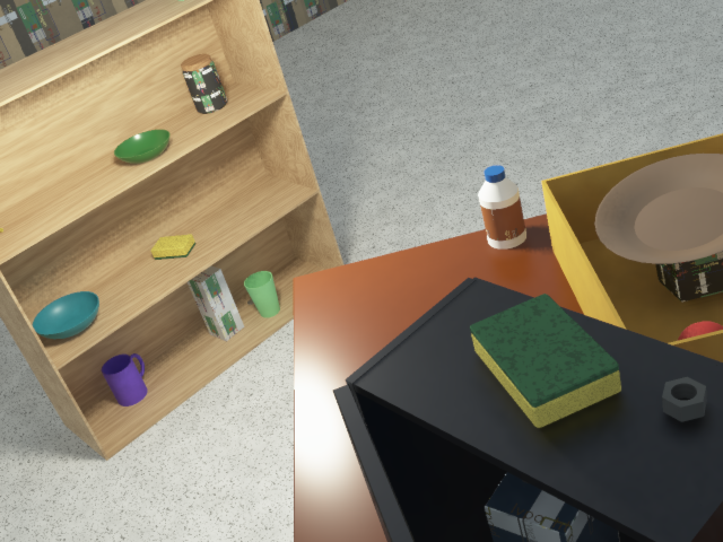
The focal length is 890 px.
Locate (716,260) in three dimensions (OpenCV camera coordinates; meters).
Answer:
(0.437, -0.013, 1.098)

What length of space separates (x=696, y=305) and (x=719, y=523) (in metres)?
0.653

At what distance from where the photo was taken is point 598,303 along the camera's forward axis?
41.86 inches

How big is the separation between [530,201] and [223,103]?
0.963 metres

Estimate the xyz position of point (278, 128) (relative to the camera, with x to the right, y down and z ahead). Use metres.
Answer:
(-0.221, -0.380, 2.374)

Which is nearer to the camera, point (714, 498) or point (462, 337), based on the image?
point (714, 498)

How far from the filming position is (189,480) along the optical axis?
80.21 inches

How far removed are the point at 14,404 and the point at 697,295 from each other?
6.429 ft

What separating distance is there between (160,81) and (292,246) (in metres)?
0.666

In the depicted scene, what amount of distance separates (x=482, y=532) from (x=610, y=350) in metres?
0.311

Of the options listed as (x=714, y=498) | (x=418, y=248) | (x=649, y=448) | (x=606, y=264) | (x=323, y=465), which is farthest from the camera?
(x=418, y=248)

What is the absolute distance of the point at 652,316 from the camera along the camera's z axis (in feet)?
3.757

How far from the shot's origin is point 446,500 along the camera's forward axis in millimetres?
832

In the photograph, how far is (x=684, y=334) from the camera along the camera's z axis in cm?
101.7

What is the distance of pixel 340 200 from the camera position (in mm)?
2960

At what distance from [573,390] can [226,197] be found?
77.75 inches

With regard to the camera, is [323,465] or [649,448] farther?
[323,465]

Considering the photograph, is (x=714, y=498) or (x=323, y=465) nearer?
(x=714, y=498)

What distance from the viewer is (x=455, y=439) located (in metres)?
0.629

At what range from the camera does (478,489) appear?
86.3 centimetres

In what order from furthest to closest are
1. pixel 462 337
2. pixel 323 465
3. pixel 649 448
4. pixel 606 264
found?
pixel 606 264 → pixel 323 465 → pixel 462 337 → pixel 649 448

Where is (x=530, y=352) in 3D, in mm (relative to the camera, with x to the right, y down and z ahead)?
(121, 59, 640)

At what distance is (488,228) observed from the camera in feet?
4.450
